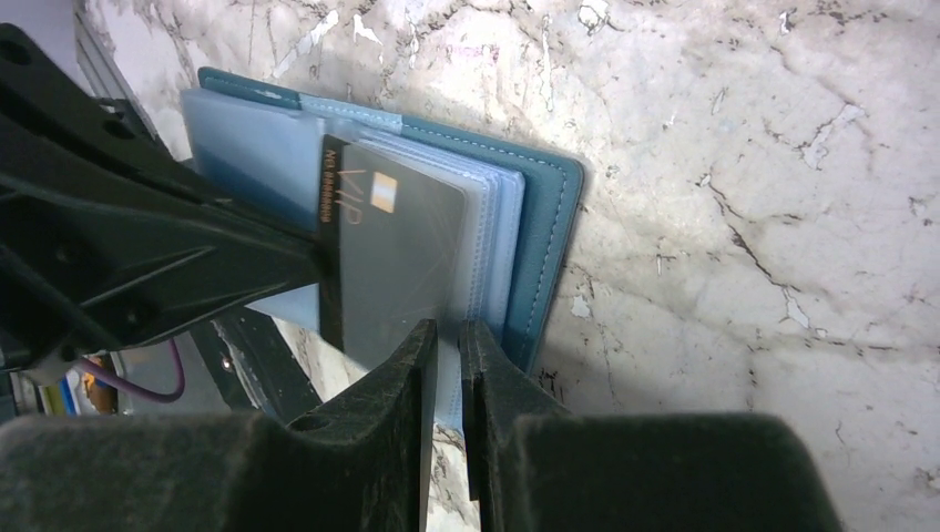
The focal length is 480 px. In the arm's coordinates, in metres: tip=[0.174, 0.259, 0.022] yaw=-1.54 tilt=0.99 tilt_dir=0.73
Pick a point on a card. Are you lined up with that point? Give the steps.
Card: at (388, 255)
Spot straight below the gripper: (480, 319)
Offset right in the image ≈ -0.022 m
Offset up in the image ≈ 0.021 m
Image right, in the arm's axes = (cos(yaw), sin(yaw)) = (cos(-1.54), sin(-1.54)) = (0.031, -1.000)
Image up, in the arm's axes = (-sin(yaw), cos(yaw)) = (1.000, 0.031)
Move = offset right × image right + offset up × image up = -0.022 × (0.031, -1.000) + 0.021 × (1.000, 0.031) = (0.020, 0.023) m
Target = tip + move = (0.174, 0.259) + (0.020, 0.023) = (0.194, 0.282) m
Distance to move = √(0.020² + 0.023²) = 0.030 m
Lined up (within 0.02 m)? 0.030 ≥ 0.02, so no
